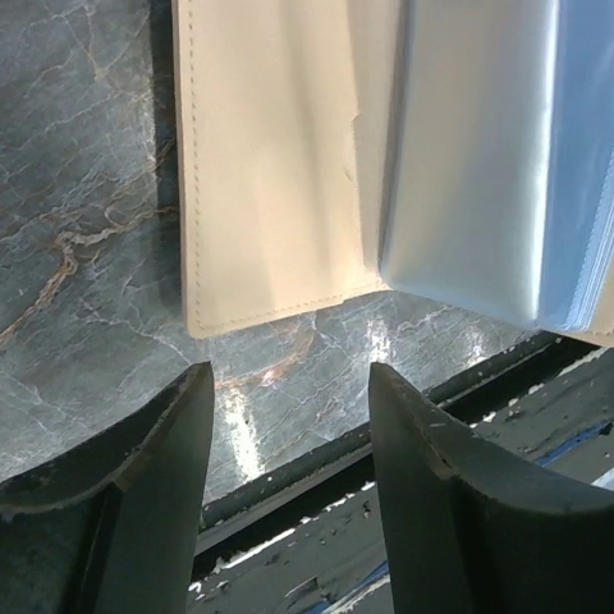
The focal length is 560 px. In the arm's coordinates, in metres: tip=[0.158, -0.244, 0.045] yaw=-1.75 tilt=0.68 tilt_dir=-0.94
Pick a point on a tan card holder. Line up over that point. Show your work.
Tan card holder: pixel (287, 79)
Going straight down, the gripper lands at: (238, 330)
Gap right in the image ≈ 0.017 m
Gap up in the image ≈ 0.074 m
Image right, in the arm's axes = (cos(yaw), sin(yaw)) = (cos(-1.75), sin(-1.75)) = (-0.178, -0.984)
Image up, in the arm's axes = (-sin(yaw), cos(yaw)) = (0.984, -0.178)
Move = gap right * image right + gap up * image up = 0.017 * (-0.178, -0.984) + 0.074 * (0.984, -0.178) = (0.070, -0.030) m
Goal = tip + move = (0.158, -0.244) + (0.070, -0.030) = (0.228, -0.274) m
Distance to move = sqrt(0.070^2 + (-0.030)^2) = 0.076 m
Lined up before moving (within 0.02 m)? 0.076 >= 0.02, so no
